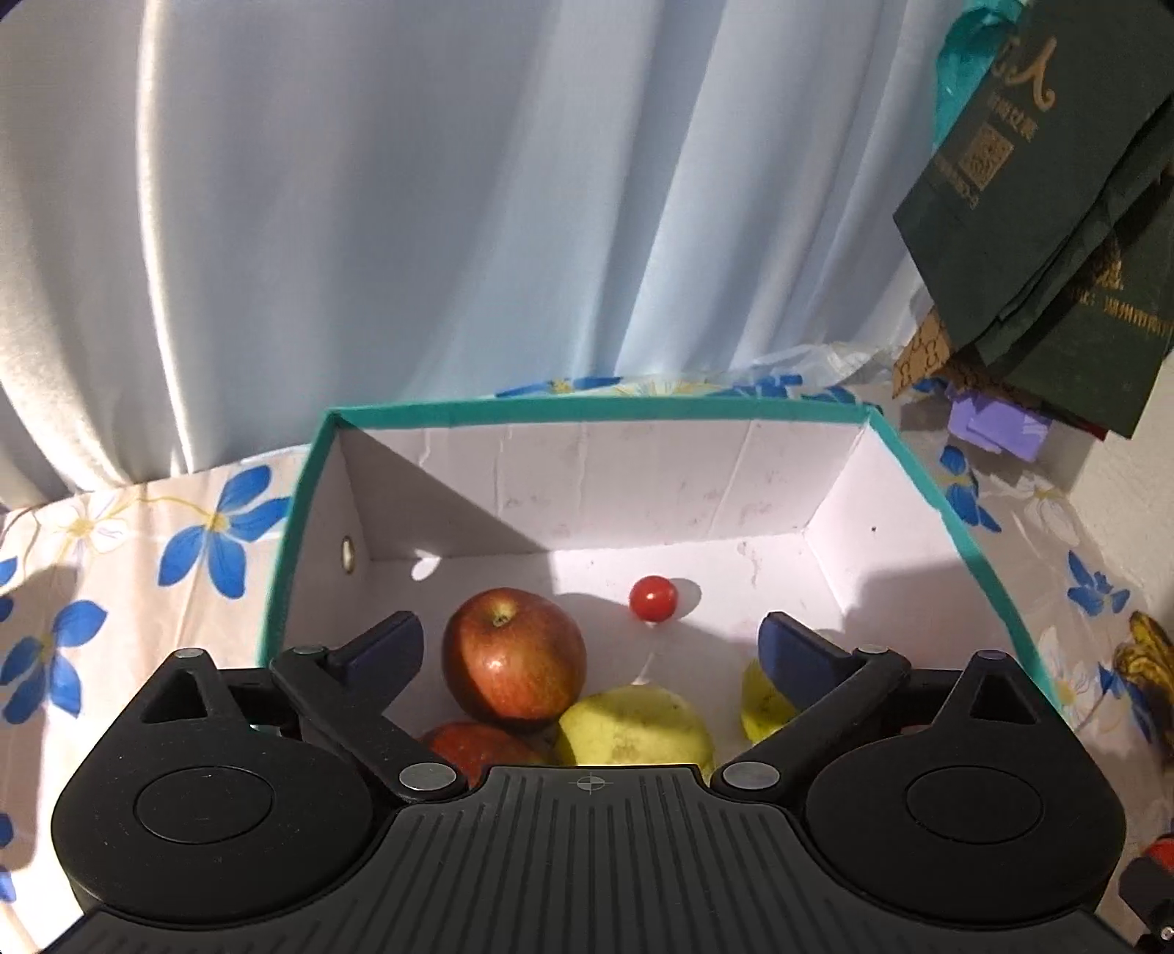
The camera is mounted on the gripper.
Which sits closer to the camera, the yellow pear at (629, 723) or the small red fruit at (654, 594), in this frame?

yellow pear

How wide is the small red fruit at (654, 594) from the gripper's point of view? (in m) Leave out the unit.

0.025

